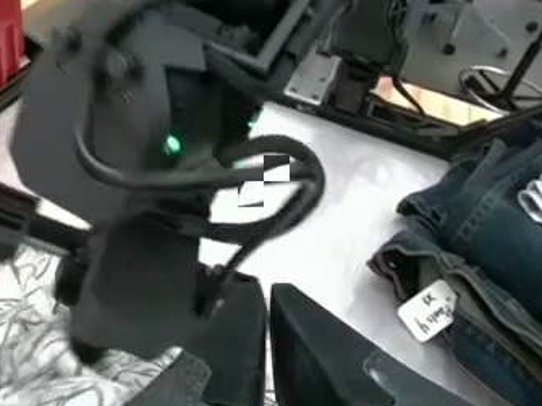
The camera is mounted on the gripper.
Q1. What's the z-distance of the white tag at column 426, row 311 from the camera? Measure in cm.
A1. 45.2 centimetres

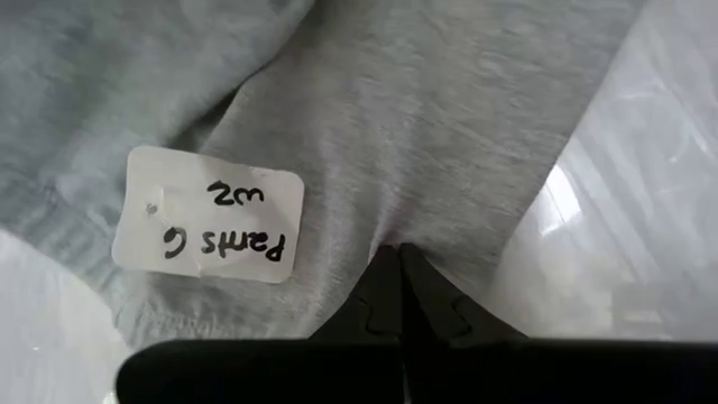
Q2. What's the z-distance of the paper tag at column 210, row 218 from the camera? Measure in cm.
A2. 11.1 centimetres

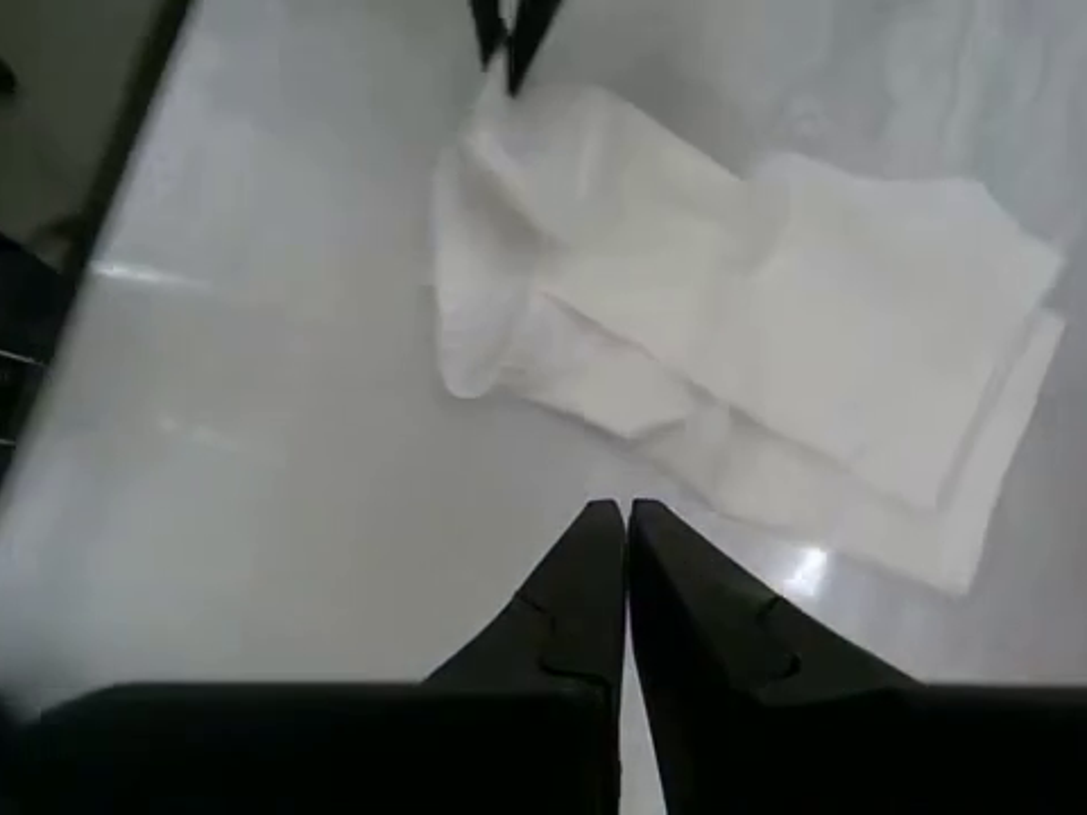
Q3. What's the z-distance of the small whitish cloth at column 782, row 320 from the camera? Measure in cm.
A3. 32.7 centimetres

